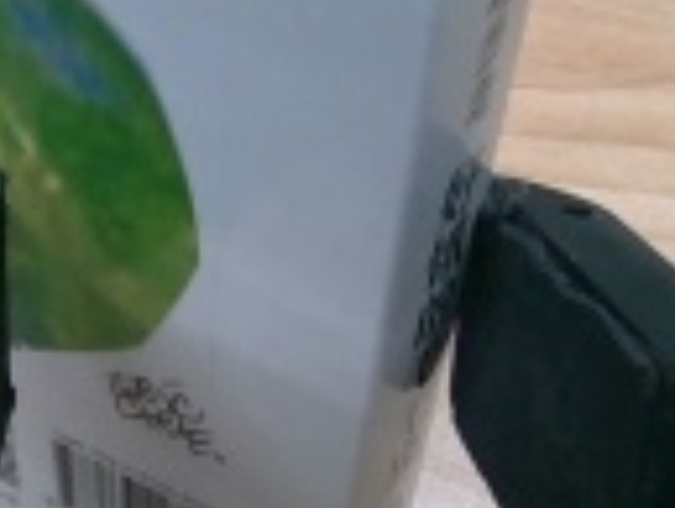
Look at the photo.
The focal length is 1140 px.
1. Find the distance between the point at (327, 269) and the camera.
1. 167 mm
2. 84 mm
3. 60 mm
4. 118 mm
2
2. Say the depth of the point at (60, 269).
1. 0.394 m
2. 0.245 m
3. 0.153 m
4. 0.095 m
4
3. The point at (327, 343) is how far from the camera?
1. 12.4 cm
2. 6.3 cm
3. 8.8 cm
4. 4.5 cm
3
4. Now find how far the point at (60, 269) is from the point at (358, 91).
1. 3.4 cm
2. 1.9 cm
1
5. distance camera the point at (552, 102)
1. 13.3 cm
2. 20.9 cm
2
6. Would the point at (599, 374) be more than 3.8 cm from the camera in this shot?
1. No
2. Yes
2
